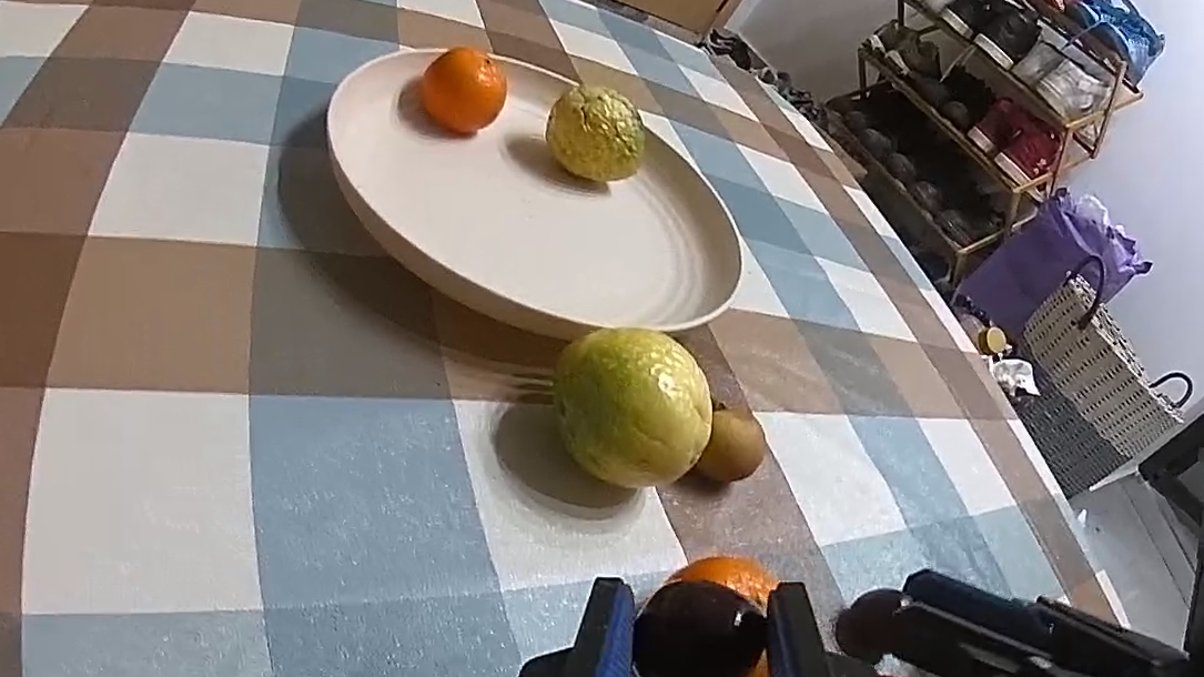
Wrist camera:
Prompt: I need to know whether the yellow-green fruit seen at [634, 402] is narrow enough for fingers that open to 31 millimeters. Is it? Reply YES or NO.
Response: NO

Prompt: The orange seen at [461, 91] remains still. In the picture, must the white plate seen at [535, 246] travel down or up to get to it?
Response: Up

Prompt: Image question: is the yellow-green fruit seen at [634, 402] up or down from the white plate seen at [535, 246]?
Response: Down

